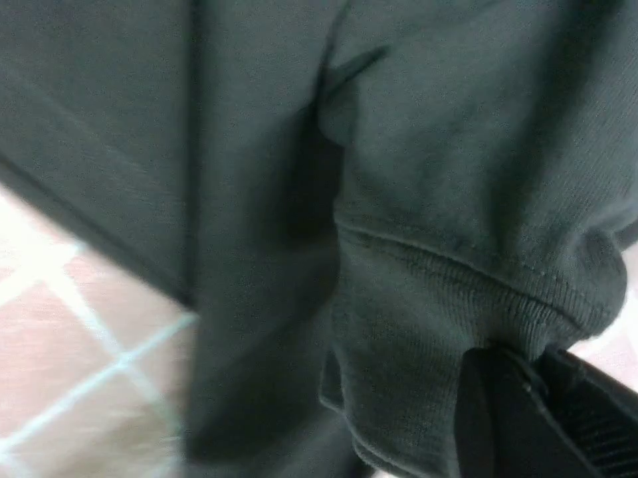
Query: Is the surface at (530, 410) at a shallower depth than the surface at (258, 196)? Answer in JSON.
Result: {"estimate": true}
Query: Are the camera and the surface at (96, 248) separated by more than 80 mm? Answer in JSON.
Result: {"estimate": true}
Query: What's the depth of the surface at (105, 151) in this frame (mm)? A rough figure will do. Answer in JSON.
Result: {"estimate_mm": 178}
Query: Would you say the surface at (253, 105) or the surface at (321, 441) is farther from the camera? Answer in JSON.
Result: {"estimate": "surface at (321, 441)"}
Query: How far away from the viewer does the surface at (86, 204) sit (mm)? A rough figure will do. Answer in JSON.
Result: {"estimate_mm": 179}
